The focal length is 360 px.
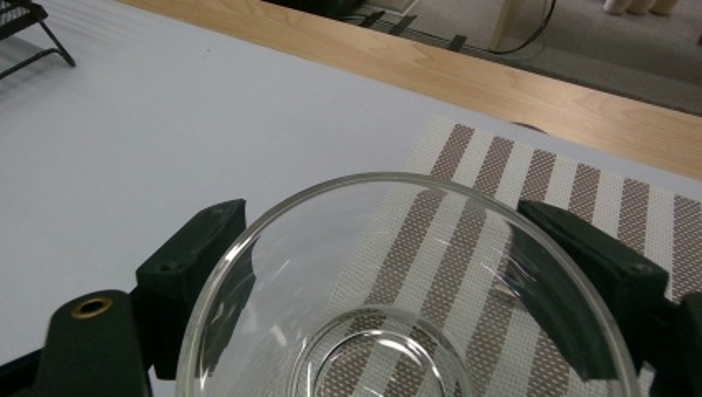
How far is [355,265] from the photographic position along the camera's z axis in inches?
5.35

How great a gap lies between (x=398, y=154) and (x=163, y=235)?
12.6 cm

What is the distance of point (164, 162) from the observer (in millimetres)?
199

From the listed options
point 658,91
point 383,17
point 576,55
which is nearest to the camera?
point 658,91

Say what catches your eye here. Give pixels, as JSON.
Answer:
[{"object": "clear glass", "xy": [406, 298]}]

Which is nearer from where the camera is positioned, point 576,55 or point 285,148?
point 285,148

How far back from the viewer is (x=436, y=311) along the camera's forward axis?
12.6 centimetres

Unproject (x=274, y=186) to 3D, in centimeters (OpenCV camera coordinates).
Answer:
(-4.0, -0.6, 18.8)

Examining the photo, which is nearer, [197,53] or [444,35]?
[197,53]

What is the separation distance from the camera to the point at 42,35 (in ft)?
0.898

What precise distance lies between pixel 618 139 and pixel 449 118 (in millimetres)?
114

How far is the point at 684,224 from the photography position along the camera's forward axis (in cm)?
16.9

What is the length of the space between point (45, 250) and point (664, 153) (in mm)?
347

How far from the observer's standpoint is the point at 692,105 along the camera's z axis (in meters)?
1.184

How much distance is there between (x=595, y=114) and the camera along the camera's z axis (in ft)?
0.795

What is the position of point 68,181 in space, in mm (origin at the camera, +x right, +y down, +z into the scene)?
(-152, -9, 193)

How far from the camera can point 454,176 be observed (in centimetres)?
18.8

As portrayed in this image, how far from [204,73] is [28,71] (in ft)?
0.413
